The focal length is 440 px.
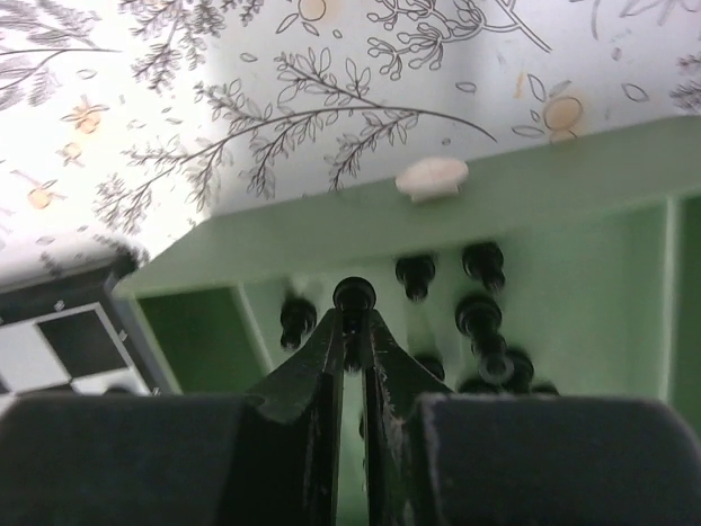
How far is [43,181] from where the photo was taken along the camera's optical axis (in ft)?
0.588

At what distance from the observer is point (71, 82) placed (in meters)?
0.163

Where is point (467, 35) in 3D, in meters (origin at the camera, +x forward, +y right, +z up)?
(0.146, 0.039, 0.076)

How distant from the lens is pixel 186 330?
14.9 cm

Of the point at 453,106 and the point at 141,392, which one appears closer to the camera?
the point at 453,106

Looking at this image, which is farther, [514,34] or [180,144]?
[180,144]

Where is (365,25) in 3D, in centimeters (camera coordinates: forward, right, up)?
(14.8, 0.5, 8.0)

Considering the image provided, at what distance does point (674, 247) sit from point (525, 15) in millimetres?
103

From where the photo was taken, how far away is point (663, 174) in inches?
4.15

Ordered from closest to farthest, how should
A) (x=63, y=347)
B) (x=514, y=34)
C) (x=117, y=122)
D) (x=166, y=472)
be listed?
1. (x=166, y=472)
2. (x=514, y=34)
3. (x=117, y=122)
4. (x=63, y=347)

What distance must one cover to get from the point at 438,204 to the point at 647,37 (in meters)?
0.093

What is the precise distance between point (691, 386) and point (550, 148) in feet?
0.399

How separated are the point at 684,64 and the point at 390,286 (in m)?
0.128

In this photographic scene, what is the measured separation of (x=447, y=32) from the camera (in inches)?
5.77

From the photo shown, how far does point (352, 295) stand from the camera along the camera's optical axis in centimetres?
16.1

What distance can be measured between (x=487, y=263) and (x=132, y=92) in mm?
145

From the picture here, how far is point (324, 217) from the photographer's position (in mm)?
142

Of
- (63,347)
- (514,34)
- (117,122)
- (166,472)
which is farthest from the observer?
(63,347)

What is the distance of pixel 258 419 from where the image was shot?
0.040m

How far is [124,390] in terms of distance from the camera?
0.652 ft

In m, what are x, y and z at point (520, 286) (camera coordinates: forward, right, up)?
(0.179, 0.069, -0.010)

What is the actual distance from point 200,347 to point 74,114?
101 millimetres

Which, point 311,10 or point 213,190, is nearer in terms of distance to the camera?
point 311,10
